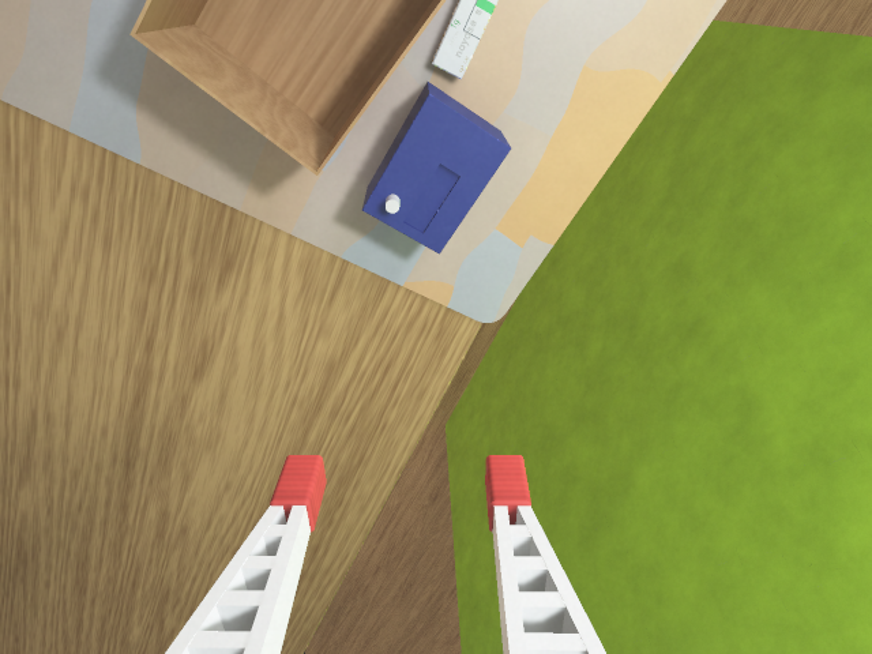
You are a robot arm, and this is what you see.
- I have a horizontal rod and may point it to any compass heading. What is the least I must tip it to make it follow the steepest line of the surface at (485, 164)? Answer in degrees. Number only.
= 0
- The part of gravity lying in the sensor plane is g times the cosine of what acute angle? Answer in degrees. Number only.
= 58
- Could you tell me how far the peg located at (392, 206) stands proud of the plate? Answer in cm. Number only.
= 1.1
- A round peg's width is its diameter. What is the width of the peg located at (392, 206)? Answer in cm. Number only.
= 0.9
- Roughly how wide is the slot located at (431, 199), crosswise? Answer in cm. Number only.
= 1.6
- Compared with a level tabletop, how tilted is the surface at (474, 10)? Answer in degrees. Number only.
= 0
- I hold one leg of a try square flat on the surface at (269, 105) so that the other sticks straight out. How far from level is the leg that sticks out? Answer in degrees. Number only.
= 0
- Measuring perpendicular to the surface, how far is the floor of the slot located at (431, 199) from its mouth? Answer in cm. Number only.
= 0.3
